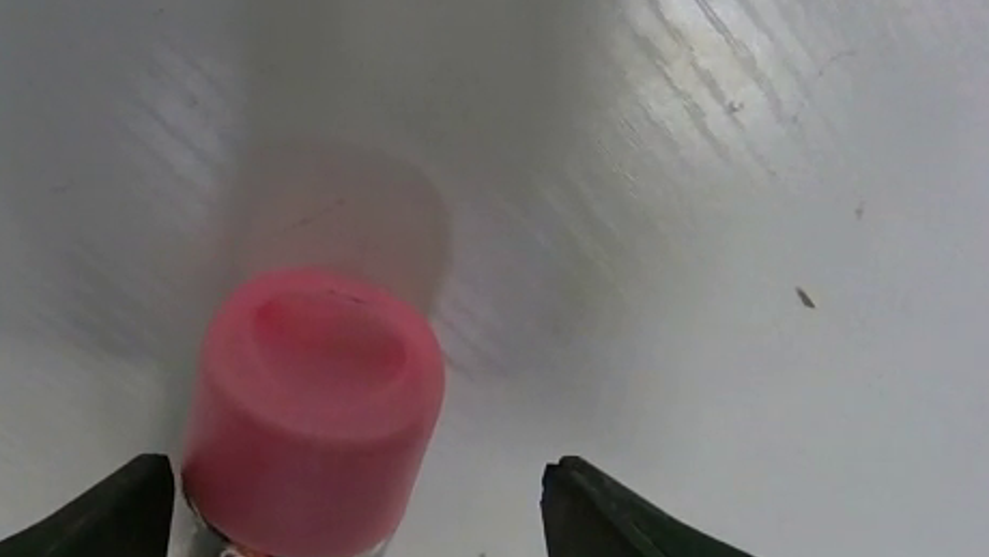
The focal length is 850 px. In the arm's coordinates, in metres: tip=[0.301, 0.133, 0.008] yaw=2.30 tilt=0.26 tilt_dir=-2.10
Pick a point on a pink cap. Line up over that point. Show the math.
Pink cap: pixel (323, 373)
Where the gripper would land: (354, 469)
Offset right in the picture ≈ -0.005 m
Offset up in the picture ≈ 0.020 m
Picture right, in the arm's axes = (cos(yaw), sin(yaw)) = (cos(2.30), sin(2.30)) = (-0.666, 0.746)
Picture up, in the arm's axes = (-sin(yaw), cos(yaw)) = (-0.746, -0.666)
Move = offset right × picture right + offset up × picture up = -0.005 × (-0.666, 0.746) + 0.020 × (-0.746, -0.666) = (-0.012, -0.017) m
Target = tip + move = (0.301, 0.133) + (-0.012, -0.017) = (0.289, 0.116) m
Distance to move = √((-0.012)² + (-0.017)²) = 0.021 m
Lined up before moving (within 0.02 m)? 0.021 ≥ 0.02, so no
